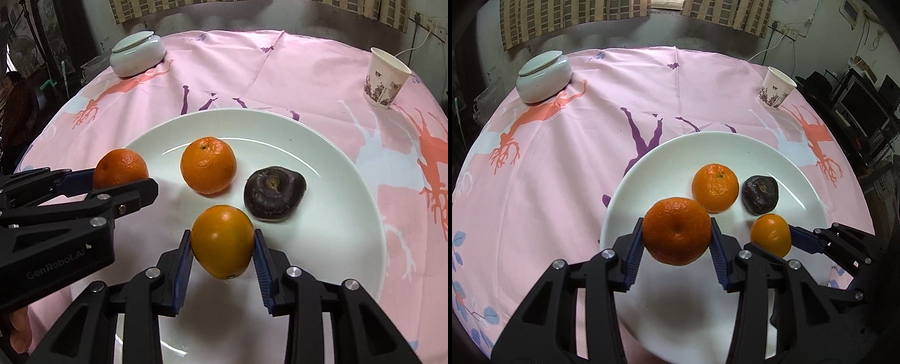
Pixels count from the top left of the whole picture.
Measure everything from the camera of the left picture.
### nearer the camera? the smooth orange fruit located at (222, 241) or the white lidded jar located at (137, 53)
The smooth orange fruit.

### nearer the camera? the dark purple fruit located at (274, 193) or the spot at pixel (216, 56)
The dark purple fruit located at (274, 193).

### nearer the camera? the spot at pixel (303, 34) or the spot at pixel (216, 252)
The spot at pixel (216, 252).

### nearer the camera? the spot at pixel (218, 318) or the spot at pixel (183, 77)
The spot at pixel (218, 318).

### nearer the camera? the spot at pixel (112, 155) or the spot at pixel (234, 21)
The spot at pixel (112, 155).

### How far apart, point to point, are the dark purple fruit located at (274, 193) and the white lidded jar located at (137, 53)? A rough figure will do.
41 centimetres.

